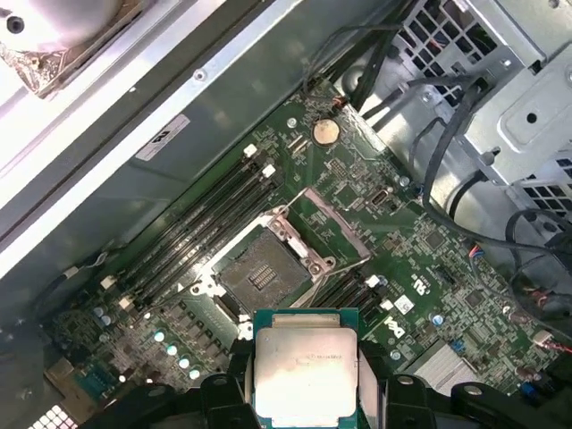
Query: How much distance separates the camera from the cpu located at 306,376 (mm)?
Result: Roughly 141 mm.
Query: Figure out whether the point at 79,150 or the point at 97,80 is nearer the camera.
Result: The point at 79,150.
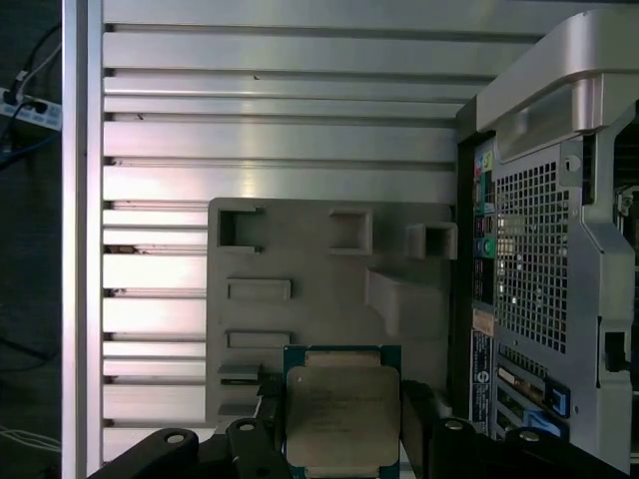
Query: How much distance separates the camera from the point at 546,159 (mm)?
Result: Roughly 237 mm.
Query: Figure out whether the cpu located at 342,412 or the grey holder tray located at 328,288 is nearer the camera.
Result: The cpu.
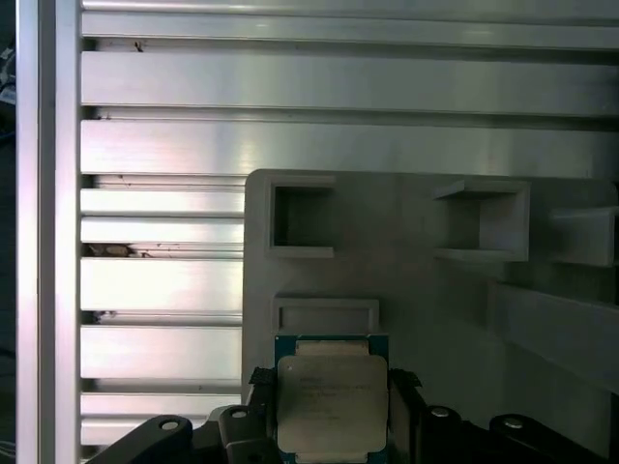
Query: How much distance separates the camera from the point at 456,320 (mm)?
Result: Roughly 220 mm.
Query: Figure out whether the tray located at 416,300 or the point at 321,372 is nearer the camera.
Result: The point at 321,372.
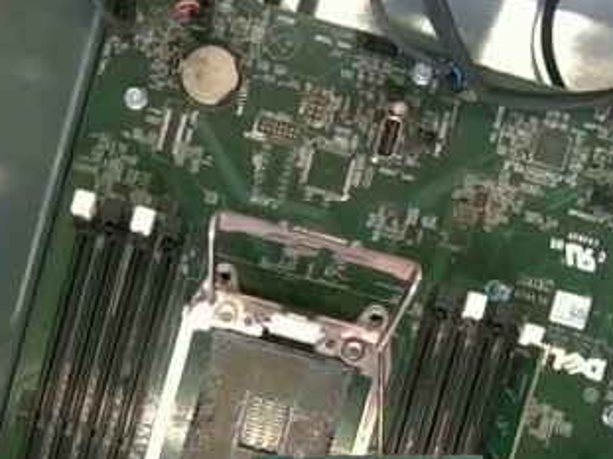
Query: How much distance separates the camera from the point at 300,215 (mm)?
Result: Roughly 280 mm.
